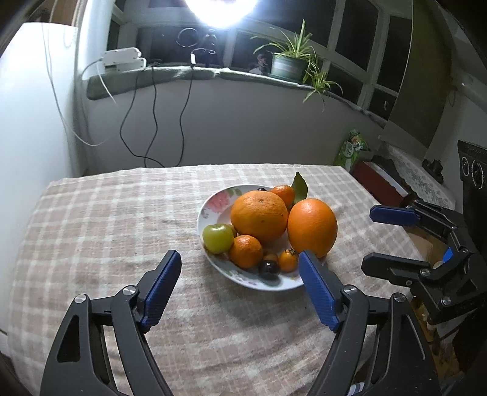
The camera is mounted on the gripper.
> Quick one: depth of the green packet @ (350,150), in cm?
About 82.4 centimeters from the camera.
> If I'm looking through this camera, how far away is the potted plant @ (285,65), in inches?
Roughly 22.3 inches.
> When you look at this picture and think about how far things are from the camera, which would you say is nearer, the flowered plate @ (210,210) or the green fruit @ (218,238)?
It looks like the green fruit is nearer.
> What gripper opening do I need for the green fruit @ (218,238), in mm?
My estimate is 33 millimeters.
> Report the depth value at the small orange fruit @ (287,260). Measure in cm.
It's roughly 20.2 centimeters from the lens.
